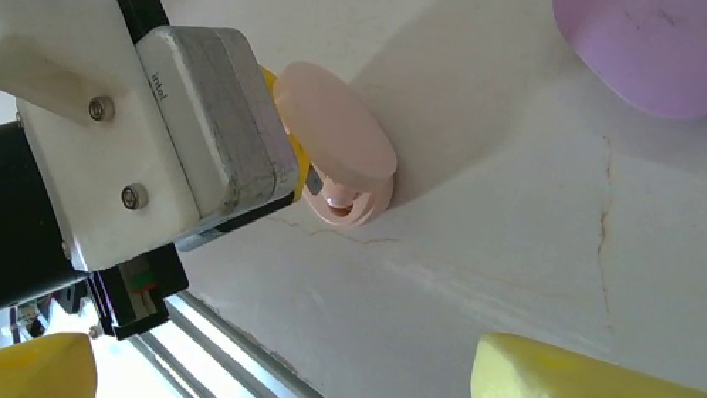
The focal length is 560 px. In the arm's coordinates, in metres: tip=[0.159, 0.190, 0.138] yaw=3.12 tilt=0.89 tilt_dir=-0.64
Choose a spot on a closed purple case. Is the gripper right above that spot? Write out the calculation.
Closed purple case: at (649, 12)
Going straight down, the gripper lands at: (560, 265)
Gap right in the picture ≈ 0.031 m
Gap up in the picture ≈ 0.073 m
Picture right, in the arm's axes = (cos(yaw), sin(yaw)) = (cos(3.12), sin(3.12)) = (-1.000, 0.022)
Picture up, in the arm's axes = (-sin(yaw), cos(yaw)) = (-0.022, -1.000)
Move = gap right × picture right + gap up × picture up = 0.031 × (-1.000, 0.022) + 0.073 × (-0.022, -1.000) = (-0.033, -0.072) m
Goal = tip + move = (0.159, 0.190) + (-0.033, -0.072) = (0.126, 0.118) m
Length of the move = √((-0.033)² + (-0.072)²) = 0.079 m
Lined up (within 0.02 m)? 0.079 ≥ 0.02, so no
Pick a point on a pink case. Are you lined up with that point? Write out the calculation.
Pink case: at (340, 149)
Going straight down, the gripper lands at: (560, 265)
Gap right in the picture ≈ -0.056 m
Gap up in the picture ≈ 0.038 m
Picture right, in the arm's axes = (cos(yaw), sin(yaw)) = (cos(3.12), sin(3.12)) = (-1.000, 0.022)
Picture up, in the arm's axes = (-sin(yaw), cos(yaw)) = (-0.022, -1.000)
Move = gap right × picture right + gap up × picture up = -0.056 × (-1.000, 0.022) + 0.038 × (-0.022, -1.000) = (0.055, -0.039) m
Goal = tip + move = (0.159, 0.190) + (0.055, -0.039) = (0.214, 0.151) m
Length of the move = √(0.055² + (-0.039)²) = 0.067 m
Lined up (within 0.02 m)? 0.067 ≥ 0.02, so no
